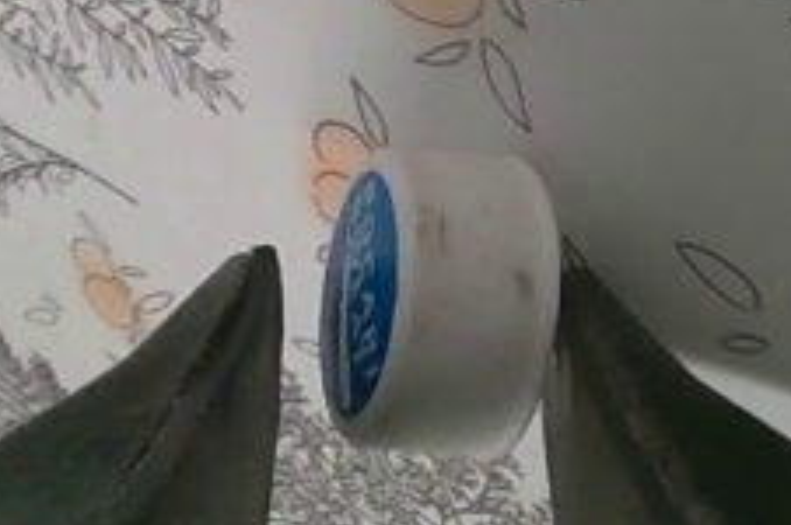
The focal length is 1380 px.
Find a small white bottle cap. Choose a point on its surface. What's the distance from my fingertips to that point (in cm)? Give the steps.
Where the fingertips would meet: at (410, 291), depth ≈ 14.9 cm
Small white bottle cap: at (439, 309), depth ≈ 12.8 cm
Ahead = object depth − fingertip depth = 12.8 − 14.9 = -2.1 cm
Right of the fingertips ≈ 0.3 cm
Down from the fingertips ≈ -0.1 cm
Total distance = √(ahead² + right² + down²) = √((-2.1)² + 0.3² + (-0.1)²) = 2.1 cm
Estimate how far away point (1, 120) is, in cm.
20.1
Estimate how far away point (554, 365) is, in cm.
13.5
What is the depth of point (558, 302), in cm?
13.2
